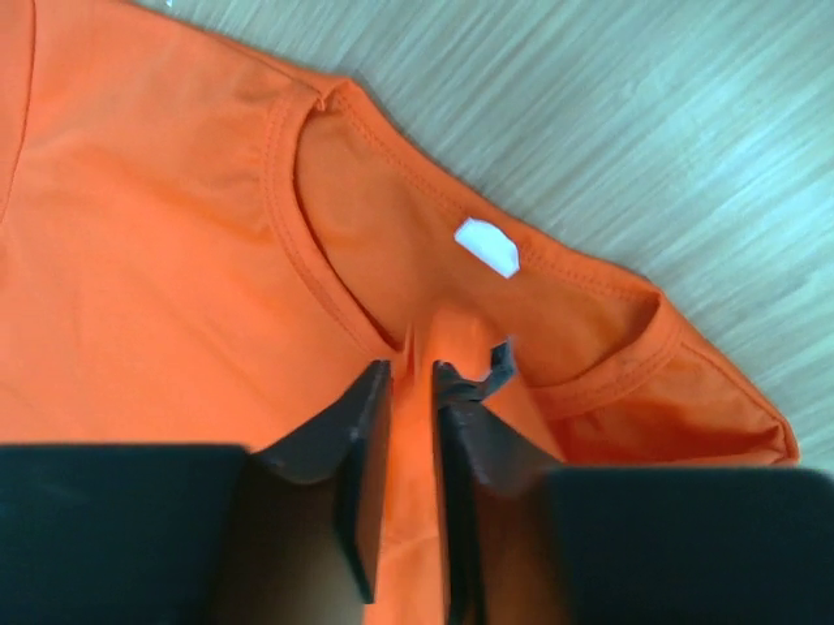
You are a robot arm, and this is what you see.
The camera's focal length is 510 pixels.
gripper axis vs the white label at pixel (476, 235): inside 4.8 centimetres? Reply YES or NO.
YES.
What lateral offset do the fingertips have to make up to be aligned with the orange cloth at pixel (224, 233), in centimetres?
8.8 left
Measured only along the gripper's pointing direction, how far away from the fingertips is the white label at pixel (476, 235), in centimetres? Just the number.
7.0
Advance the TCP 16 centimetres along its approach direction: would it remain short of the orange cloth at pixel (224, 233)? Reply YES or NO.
NO.
